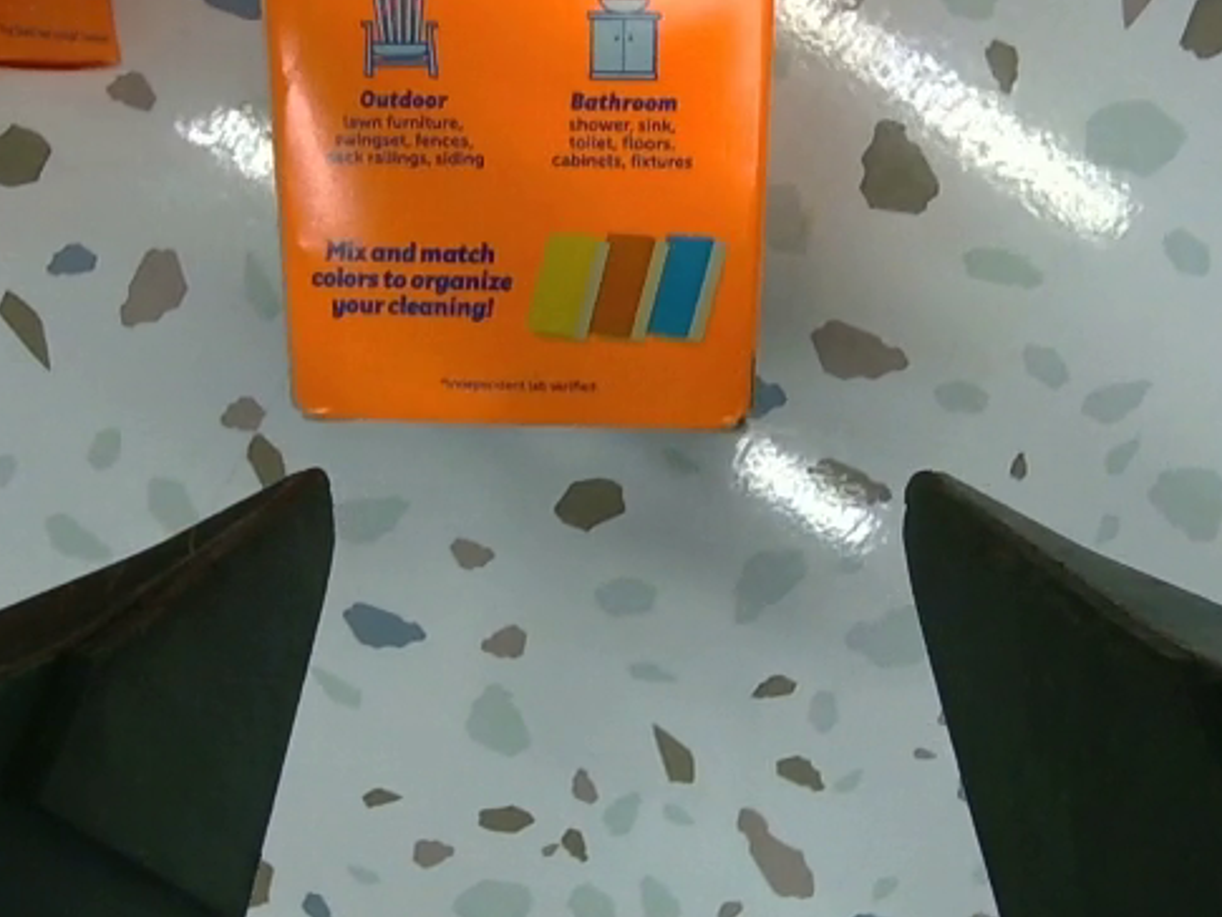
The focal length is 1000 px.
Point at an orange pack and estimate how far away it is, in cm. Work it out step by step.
Position in the image: (517, 89)
Edge pixels: (273, 94), (769, 94)
Size in pixels = 769 - 273 = 496 px
True size: about 6.9 cm
Depth = focal length * true size / size in pixels = 1000 * 6.9 / 496 = 13.9 cm
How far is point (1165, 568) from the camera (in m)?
0.222
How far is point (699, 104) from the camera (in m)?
0.135
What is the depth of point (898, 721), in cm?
23.7
